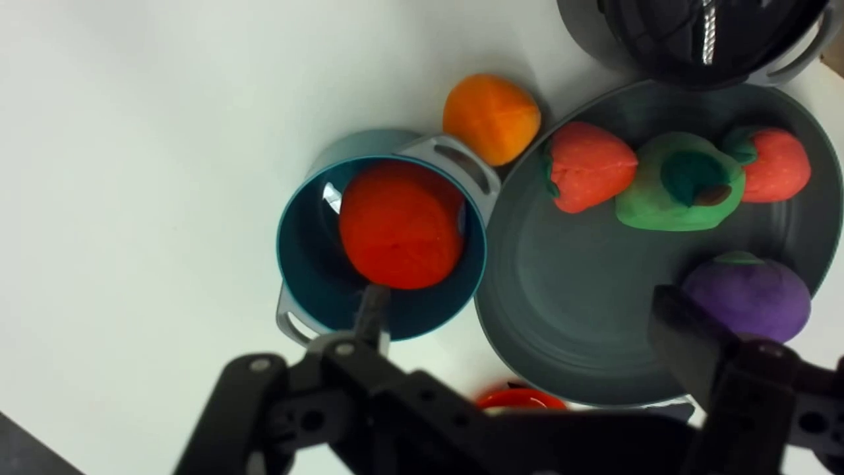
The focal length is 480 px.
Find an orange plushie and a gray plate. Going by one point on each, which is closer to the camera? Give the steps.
Orange plushie: pixel (490, 114), depth ≈ 27.3 cm
Gray plate: pixel (578, 266), depth ≈ 35.7 cm
Compare the depths: 27.3 < 35.7
Closer to the camera: orange plushie
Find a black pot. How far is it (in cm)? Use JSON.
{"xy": [701, 43], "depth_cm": 21.8}
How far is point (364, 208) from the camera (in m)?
0.264
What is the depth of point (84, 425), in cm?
40.5
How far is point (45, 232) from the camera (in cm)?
33.1
